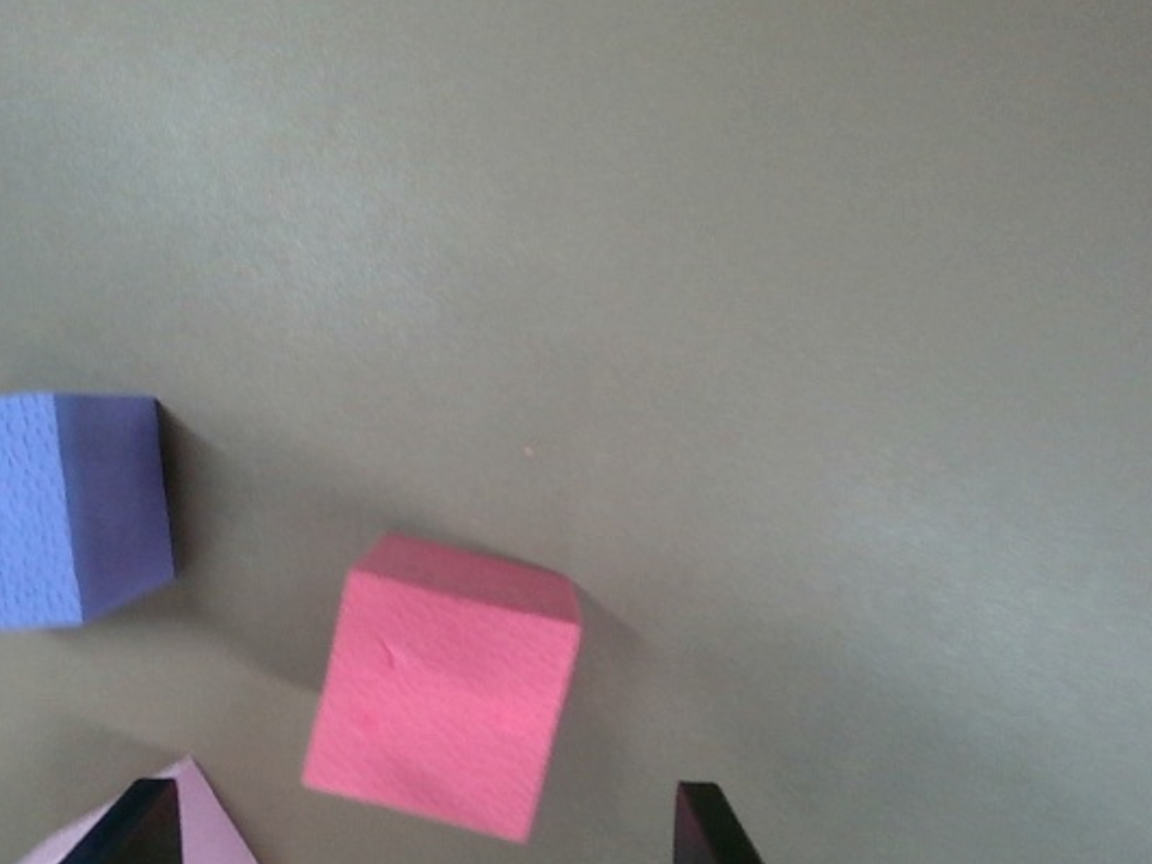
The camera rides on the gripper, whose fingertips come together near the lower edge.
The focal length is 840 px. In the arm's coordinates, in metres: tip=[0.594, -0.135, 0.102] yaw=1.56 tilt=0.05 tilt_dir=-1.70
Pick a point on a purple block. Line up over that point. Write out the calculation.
Purple block: pixel (3, 511)
Going straight down, the gripper lands at: (450, 737)
Error right in the image ≈ -0.115 m
Error up in the image ≈ 0.060 m
Image right, in the arm's axes = (cos(yaw), sin(yaw)) = (cos(1.56), sin(1.56)) = (0.011, 1.000)
Image up, in the arm's axes = (-sin(yaw), cos(yaw)) = (-1.000, 0.011)
Move = error right × image right + error up × image up = -0.115 × (0.011, 1.000) + 0.060 × (-1.000, 0.011) = (-0.061, -0.114) m
New position = tip + move = (0.594, -0.135) + (-0.061, -0.114) = (0.533, -0.249) m
Distance to move = √((-0.061)² + (-0.114)²) = 0.129 m
Lined up before the move (within 0.02 m)? 0.129 ≥ 0.02, so no
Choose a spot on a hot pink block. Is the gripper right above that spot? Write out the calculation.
Hot pink block: pixel (456, 643)
Going straight down, the gripper lands at: (450, 737)
Error right in the image ≈ 0.003 m
Error up in the image ≈ 0.024 m
Image right, in the arm's axes = (cos(yaw), sin(yaw)) = (cos(1.56), sin(1.56)) = (0.011, 1.000)
Image up, in the arm's axes = (-sin(yaw), cos(yaw)) = (-1.000, 0.011)
Move = error right × image right + error up × image up = 0.003 × (0.011, 1.000) + 0.024 × (-1.000, 0.011) = (-0.024, 0.003) m
New position = tip + move = (0.594, -0.135) + (-0.024, 0.003) = (0.570, -0.132) m
Distance to move = √((-0.024)² + 0.003²) = 0.024 m
Lined up (within 0.02 m)? 0.024 ≥ 0.02, so no
